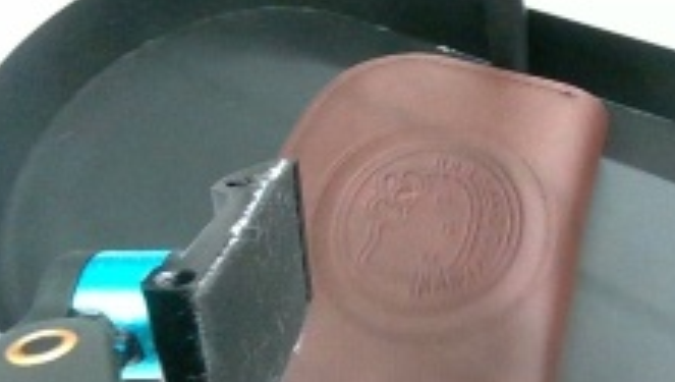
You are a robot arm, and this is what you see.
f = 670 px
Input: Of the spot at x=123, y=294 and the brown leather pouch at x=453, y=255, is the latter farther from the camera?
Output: Yes.
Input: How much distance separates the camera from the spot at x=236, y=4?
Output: Roughly 25.5 cm.
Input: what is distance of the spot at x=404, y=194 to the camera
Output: Roughly 16.6 cm.
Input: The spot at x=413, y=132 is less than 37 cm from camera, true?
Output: Yes.
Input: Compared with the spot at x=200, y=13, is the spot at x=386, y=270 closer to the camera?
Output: Yes.
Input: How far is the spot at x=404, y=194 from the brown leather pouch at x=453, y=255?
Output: Roughly 2.1 cm.
